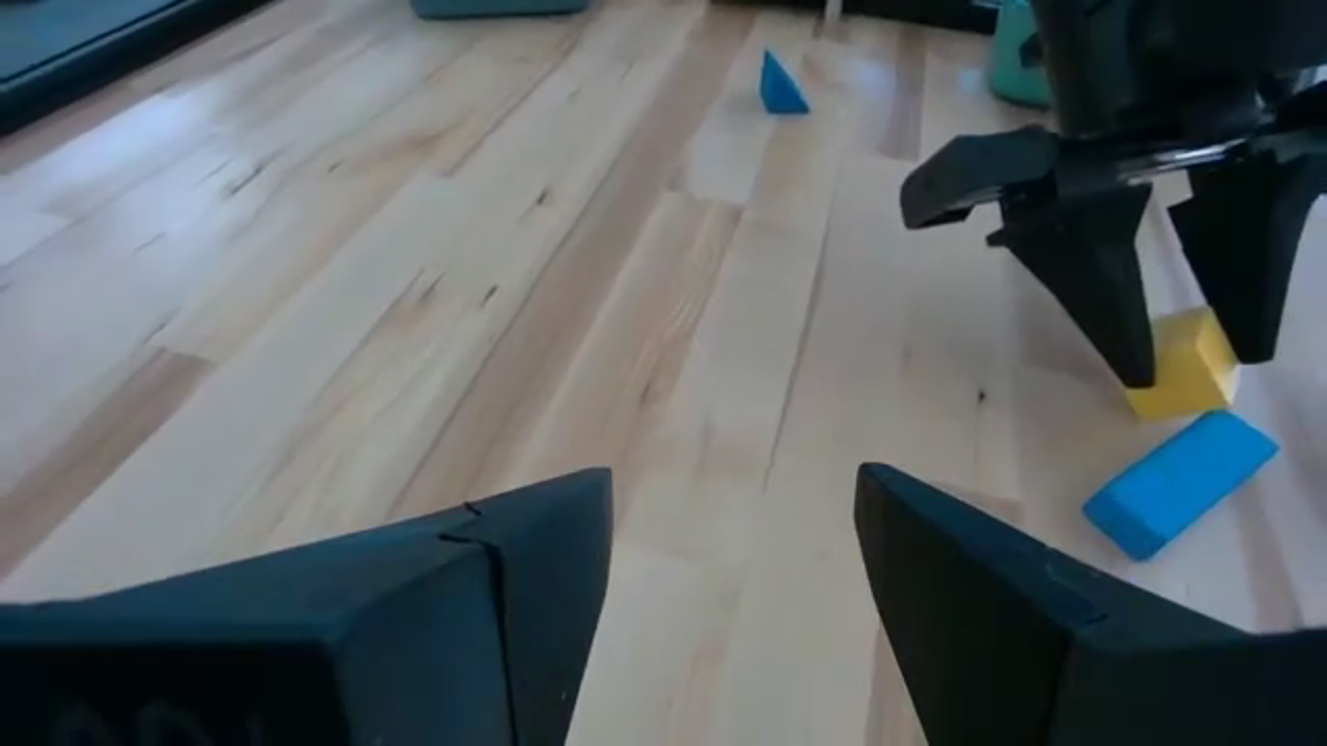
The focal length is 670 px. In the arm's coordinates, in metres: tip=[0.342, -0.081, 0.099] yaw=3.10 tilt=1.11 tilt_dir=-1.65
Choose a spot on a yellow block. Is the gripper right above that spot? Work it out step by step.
Yellow block: pixel (1195, 355)
Spot straight below the gripper: (678, 713)
Gap right in the picture ~ 0.189 m
Gap up in the picture ~ 0.114 m
Picture right, in the arm's axes = (cos(yaw), sin(yaw)) = (cos(3.10), sin(3.10)) = (-0.999, 0.042)
Picture up, in the arm's axes = (-sin(yaw), cos(yaw)) = (-0.042, -0.999)
Move = gap right * picture right + gap up * picture up = 0.189 * (-0.999, 0.042) + 0.114 * (-0.042, -0.999) = (-0.194, -0.106) m
New position = tip + move = (0.342, -0.081) + (-0.194, -0.106) = (0.148, -0.187) m
Length of the move = sqrt((-0.194)**2 + (-0.106)**2) = 0.221 m
Lined up (within 0.02 m)? 0.221 >= 0.02, so no
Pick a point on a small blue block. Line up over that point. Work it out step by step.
Small blue block: pixel (1199, 465)
Spot straight below the gripper: (678, 713)
Gap right in the picture ~ 0.185 m
Gap up in the picture ~ 0.079 m
Picture right, in the arm's axes = (cos(yaw), sin(yaw)) = (cos(3.10), sin(3.10)) = (-0.999, 0.042)
Picture up, in the arm's axes = (-sin(yaw), cos(yaw)) = (-0.042, -0.999)
Move = gap right * picture right + gap up * picture up = 0.185 * (-0.999, 0.042) + 0.079 * (-0.042, -0.999) = (-0.188, -0.071) m
New position = tip + move = (0.342, -0.081) + (-0.188, -0.071) = (0.154, -0.152) m
Length of the move = sqrt((-0.188)**2 + (-0.071)**2) = 0.201 m
Already lined up (within 0.02 m)? 0.201 >= 0.02, so no
